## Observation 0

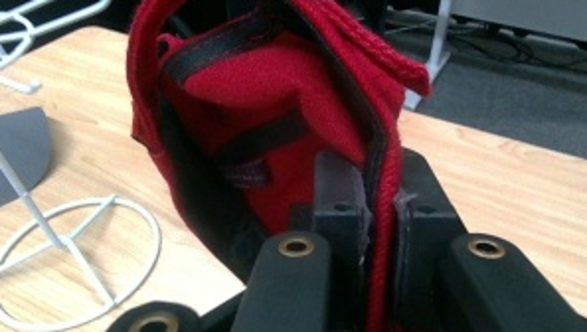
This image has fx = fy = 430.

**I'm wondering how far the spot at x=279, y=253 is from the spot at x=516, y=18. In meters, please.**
1.757

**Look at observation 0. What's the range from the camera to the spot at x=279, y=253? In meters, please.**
0.072

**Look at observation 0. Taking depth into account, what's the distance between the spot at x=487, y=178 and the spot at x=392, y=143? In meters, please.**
0.400

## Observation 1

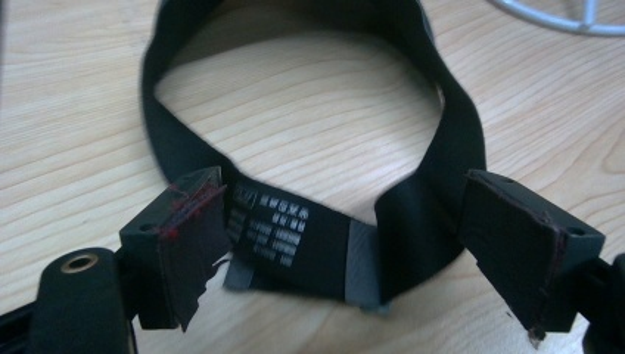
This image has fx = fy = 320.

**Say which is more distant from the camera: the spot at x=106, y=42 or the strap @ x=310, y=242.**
spot at x=106, y=42

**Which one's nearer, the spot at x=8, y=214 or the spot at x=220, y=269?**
spot at x=220, y=269

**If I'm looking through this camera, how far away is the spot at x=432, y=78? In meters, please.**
0.174

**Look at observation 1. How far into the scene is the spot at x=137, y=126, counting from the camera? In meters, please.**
0.165

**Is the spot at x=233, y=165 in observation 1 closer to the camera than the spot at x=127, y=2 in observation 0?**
yes

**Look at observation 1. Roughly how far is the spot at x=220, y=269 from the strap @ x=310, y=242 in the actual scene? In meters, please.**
0.033

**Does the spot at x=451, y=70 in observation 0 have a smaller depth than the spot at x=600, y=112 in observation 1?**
no

